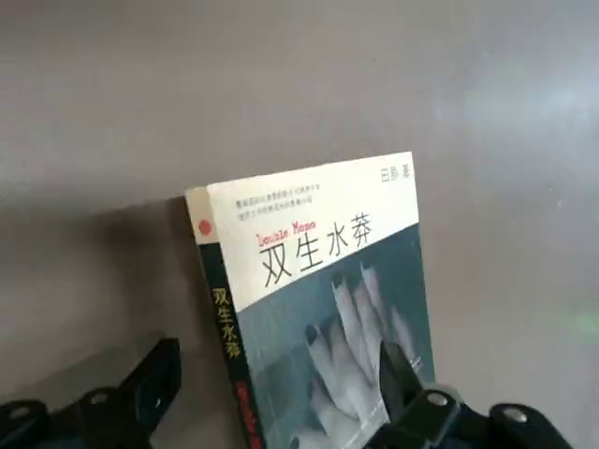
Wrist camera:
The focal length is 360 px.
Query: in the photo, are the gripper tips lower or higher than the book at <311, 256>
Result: lower
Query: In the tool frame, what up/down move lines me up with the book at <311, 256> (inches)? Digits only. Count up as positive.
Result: 1.4
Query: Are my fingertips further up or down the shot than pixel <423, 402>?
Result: up
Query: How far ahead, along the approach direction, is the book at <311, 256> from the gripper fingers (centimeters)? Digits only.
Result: 2.4
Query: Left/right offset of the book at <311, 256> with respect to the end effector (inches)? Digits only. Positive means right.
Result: 0.5
